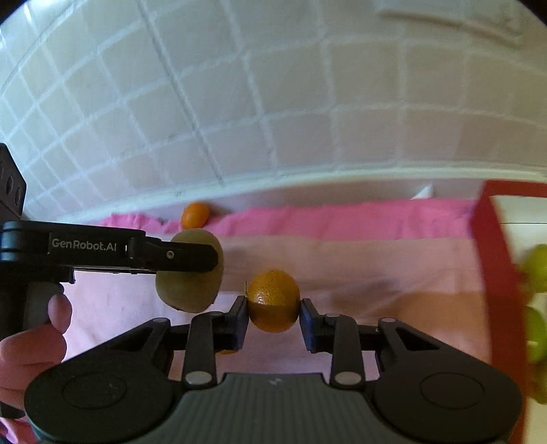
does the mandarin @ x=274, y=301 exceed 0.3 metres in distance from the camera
Nope

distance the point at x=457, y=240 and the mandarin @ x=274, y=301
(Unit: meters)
0.217

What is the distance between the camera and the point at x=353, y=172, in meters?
0.291

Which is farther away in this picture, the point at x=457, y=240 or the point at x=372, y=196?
point at x=372, y=196

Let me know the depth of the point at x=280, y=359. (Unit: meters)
0.204

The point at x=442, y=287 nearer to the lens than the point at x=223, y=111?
Yep

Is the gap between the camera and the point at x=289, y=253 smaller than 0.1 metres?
Nope

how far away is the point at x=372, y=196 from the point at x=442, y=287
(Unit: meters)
0.145

